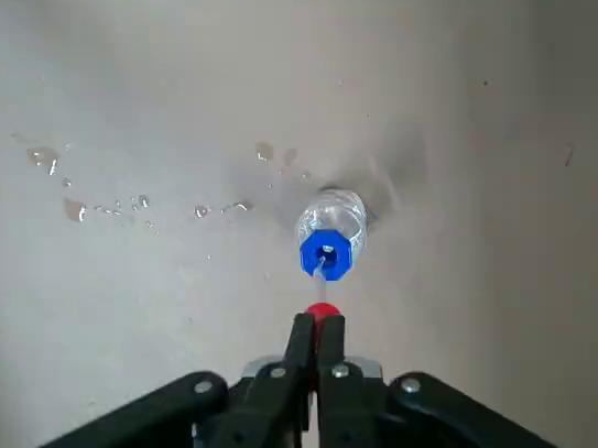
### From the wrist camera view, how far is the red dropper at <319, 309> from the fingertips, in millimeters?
11 mm

